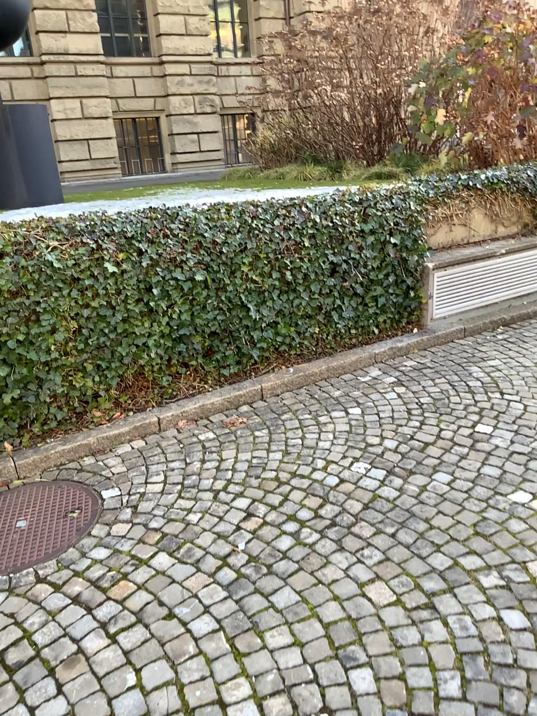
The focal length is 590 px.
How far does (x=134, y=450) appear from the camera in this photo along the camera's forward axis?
11.1 feet

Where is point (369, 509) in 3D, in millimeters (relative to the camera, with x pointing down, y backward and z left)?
(728, -2713, -466)

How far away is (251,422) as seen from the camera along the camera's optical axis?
142 inches

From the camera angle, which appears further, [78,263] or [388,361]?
[388,361]

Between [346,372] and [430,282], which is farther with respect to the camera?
[430,282]

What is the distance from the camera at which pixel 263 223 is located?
411 centimetres

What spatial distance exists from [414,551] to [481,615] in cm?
39

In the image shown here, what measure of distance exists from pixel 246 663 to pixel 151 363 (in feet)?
7.04

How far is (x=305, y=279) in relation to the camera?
4312mm

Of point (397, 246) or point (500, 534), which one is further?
point (397, 246)

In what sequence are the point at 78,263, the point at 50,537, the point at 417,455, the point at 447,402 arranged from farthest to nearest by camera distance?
1. the point at 447,402
2. the point at 78,263
3. the point at 417,455
4. the point at 50,537

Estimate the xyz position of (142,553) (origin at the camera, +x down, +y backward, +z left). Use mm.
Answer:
(861, -2504, 527)

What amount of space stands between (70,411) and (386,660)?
2379mm

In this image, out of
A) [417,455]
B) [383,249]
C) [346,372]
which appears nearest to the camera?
[417,455]

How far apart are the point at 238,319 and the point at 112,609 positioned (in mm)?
2208

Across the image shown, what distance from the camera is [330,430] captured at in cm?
345

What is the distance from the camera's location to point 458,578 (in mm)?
2236

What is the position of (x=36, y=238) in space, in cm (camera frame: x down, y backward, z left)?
(-64, -339, 132)

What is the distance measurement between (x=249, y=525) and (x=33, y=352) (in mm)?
1606

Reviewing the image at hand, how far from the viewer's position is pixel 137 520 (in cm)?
274

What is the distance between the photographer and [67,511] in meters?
2.86

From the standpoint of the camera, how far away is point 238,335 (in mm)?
4062

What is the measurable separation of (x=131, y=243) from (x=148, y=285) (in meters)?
0.27
